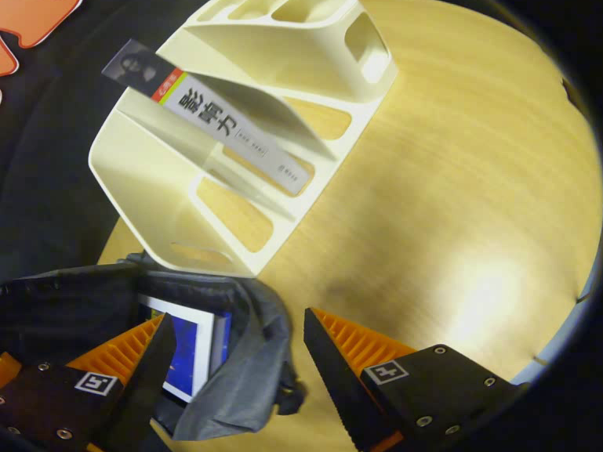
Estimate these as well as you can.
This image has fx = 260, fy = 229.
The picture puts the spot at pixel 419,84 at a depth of 9 in.
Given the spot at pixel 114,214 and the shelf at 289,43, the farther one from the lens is the spot at pixel 114,214.
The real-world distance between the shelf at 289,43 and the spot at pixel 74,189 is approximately 21 in.
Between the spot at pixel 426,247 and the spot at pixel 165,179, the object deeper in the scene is the spot at pixel 165,179.
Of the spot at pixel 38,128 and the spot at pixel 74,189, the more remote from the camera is the spot at pixel 74,189.
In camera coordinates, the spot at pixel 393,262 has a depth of 8 in.
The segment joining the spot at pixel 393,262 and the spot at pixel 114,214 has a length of 24 in.
